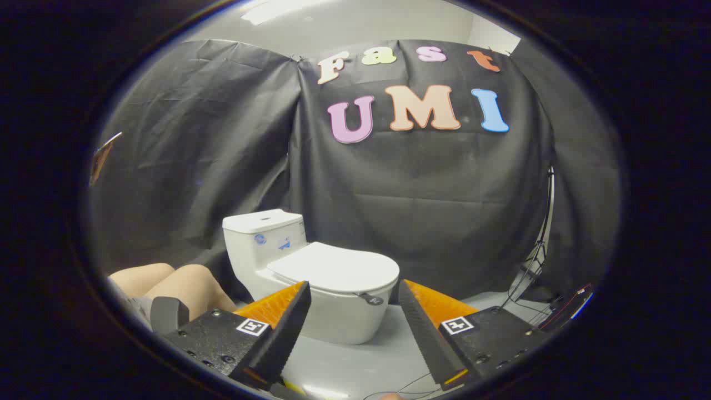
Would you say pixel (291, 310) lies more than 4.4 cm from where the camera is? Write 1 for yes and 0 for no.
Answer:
1
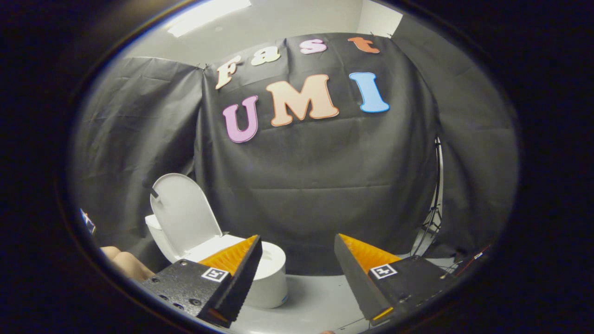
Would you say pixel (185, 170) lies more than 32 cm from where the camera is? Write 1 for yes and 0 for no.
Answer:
1
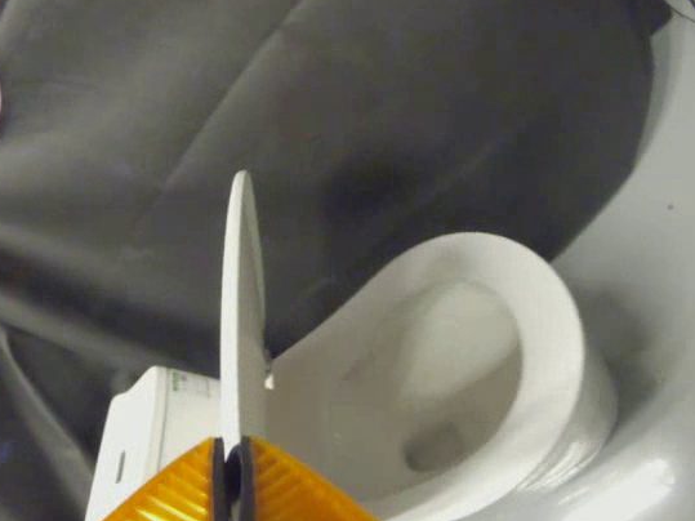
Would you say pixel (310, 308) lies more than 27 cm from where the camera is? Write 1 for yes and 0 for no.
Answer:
1
